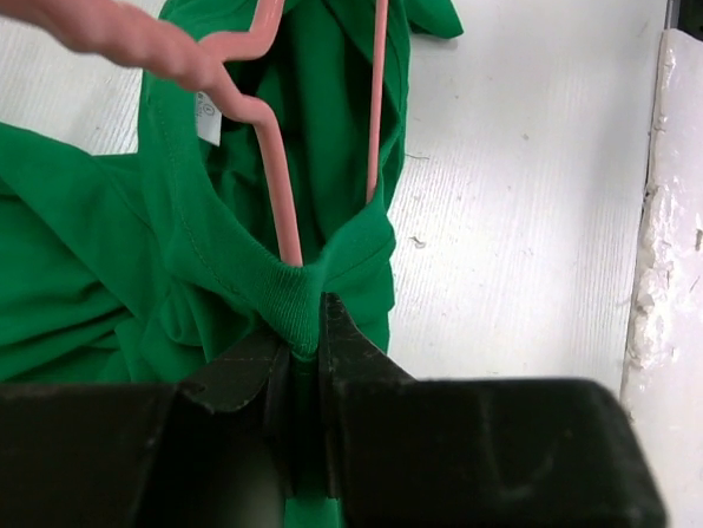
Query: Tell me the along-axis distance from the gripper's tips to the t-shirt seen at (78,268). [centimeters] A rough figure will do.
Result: 5 cm
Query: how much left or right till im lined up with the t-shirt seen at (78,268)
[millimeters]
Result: 115 mm left
